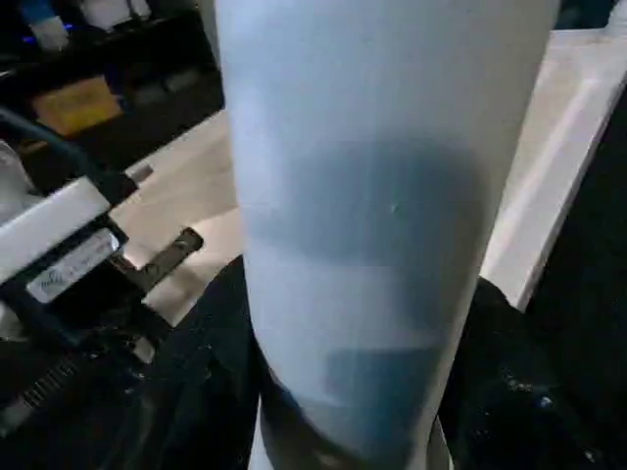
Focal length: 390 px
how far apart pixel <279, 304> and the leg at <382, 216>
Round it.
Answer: Approximately 2 cm
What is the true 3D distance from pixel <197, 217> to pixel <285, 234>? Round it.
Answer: Approximately 32 cm
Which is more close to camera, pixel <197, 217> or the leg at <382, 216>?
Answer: The leg at <382, 216>
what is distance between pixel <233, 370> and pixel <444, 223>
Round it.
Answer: Approximately 4 cm
